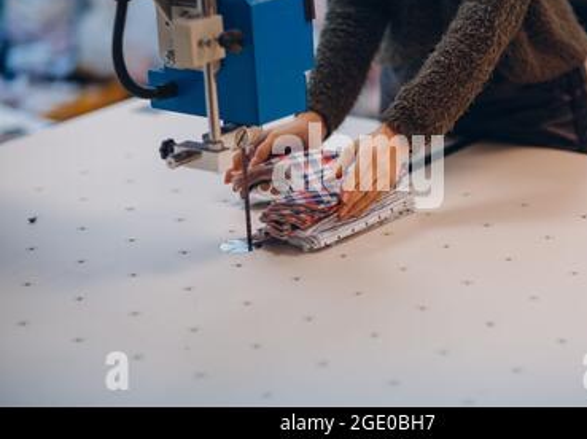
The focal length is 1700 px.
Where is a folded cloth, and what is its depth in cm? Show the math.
Location: (320, 205)
Opposite edges: (269, 205), (412, 209)
Size in the image = sqrt((412 - 269)^2 + (209 - 205)^2) = 143 px
Physical size ≈ 23.2 cm
Distance from the camera = focal length * physical size / size in the image = 1700 * 23.2 / 143 = 275.8 cm
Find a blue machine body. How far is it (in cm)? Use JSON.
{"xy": [261, 53], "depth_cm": 254.5}
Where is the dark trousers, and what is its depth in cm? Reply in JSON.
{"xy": [519, 110], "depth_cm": 314.4}
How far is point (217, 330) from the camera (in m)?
2.486
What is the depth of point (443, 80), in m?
2.774
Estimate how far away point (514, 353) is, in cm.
240.6
